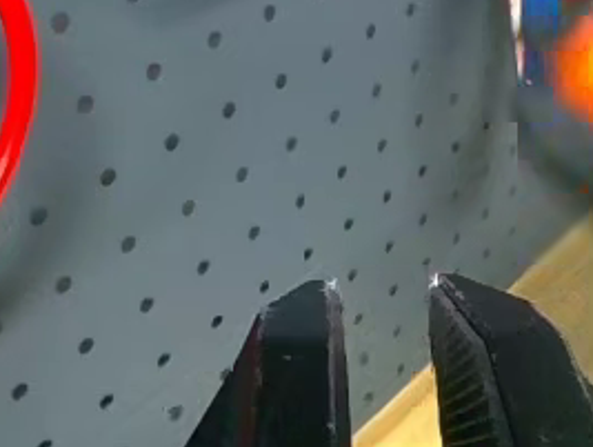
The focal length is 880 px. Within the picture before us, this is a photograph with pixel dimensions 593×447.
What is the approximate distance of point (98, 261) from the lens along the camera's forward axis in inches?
10.48

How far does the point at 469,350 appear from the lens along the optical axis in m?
0.082

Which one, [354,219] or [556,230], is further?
[556,230]

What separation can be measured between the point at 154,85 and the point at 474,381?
0.650 ft

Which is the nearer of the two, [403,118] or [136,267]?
[136,267]

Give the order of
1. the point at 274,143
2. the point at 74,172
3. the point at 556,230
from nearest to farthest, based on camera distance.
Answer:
the point at 74,172, the point at 274,143, the point at 556,230

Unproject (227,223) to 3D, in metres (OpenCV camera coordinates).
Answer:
(-0.024, 0.000, 0.302)

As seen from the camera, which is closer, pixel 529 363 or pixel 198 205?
pixel 529 363

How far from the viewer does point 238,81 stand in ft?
0.931

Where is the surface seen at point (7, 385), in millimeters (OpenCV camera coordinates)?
(-85, 48, 257)

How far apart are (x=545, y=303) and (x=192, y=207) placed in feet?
0.790

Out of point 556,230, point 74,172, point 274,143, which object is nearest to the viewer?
point 74,172

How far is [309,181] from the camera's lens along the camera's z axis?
1.068 feet

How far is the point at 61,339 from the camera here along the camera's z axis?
265mm

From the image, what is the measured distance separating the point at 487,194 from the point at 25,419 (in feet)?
0.808

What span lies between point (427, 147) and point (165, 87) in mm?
145

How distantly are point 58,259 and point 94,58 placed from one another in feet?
0.193

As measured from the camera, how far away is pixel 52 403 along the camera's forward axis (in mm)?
271

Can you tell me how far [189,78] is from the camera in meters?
0.270

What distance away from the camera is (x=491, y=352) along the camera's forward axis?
79 millimetres

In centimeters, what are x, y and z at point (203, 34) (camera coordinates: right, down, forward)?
(-2.9, -5.7, 26.8)

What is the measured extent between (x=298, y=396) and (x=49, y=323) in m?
0.200

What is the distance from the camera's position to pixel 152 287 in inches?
11.26
